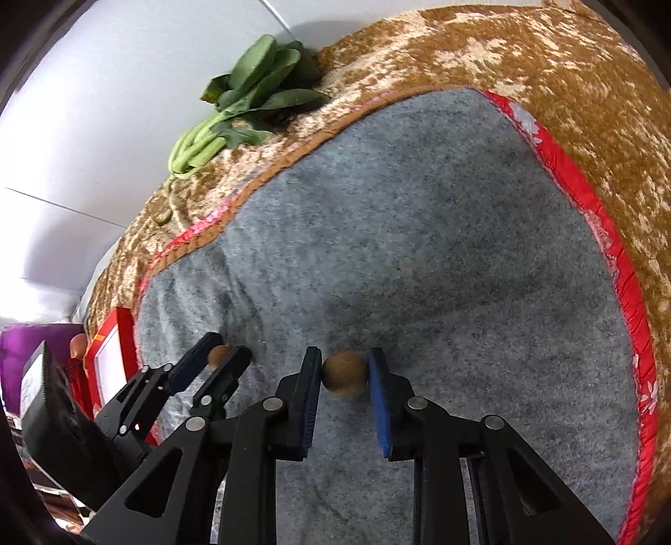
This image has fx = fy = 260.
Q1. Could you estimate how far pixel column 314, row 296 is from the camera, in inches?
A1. approx. 5.6 inches

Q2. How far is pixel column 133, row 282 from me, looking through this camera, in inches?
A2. approx. 9.9 inches

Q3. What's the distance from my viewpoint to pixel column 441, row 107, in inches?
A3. approx. 4.1 inches

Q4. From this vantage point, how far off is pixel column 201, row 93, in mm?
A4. approx. 173 millimeters

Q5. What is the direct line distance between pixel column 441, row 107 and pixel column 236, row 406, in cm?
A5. approx. 23.7 centimeters

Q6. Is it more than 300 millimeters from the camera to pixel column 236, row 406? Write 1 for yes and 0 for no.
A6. 0

